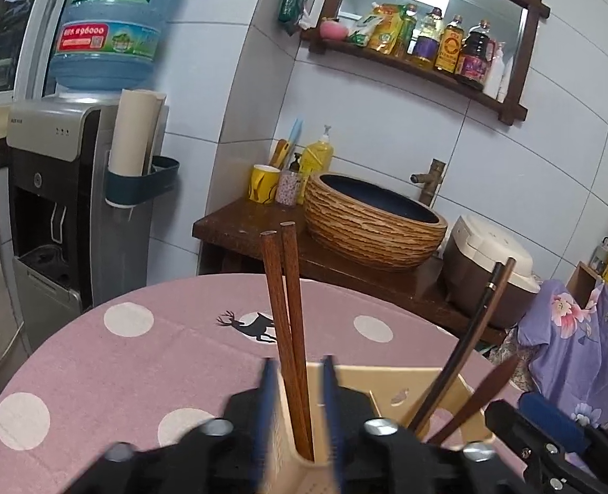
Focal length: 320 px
Q: Where along the depth axis is the spot at pixel (94, 89), counting from the camera? Roughly is fine. Tell me briefly.
A: It's 52 centimetres away.
Q: What is the depth value of the spot at pixel (452, 81)? Roughly is fine. Tell me briefly.
A: Roughly 80 centimetres.
Q: Where along the depth axis is the spot at pixel (133, 204), counting from the camera? Roughly is fine. Tell me briefly.
A: The camera is 58 centimetres from the spot at pixel (133, 204).
Q: Can you see whether the spot at pixel (273, 148) or the spot at pixel (495, 246) is farther from the camera? Tell me briefly.
A: It would be the spot at pixel (273, 148).
Q: I want to know how far the spot at pixel (365, 219) is from the camera. Roughly is fine. Tell me briefly.
A: 67 centimetres.
Q: Could you estimate how far the spot at pixel (383, 239) is from the camera? Roughly is fine. Tell me briefly.
A: About 67 centimetres.
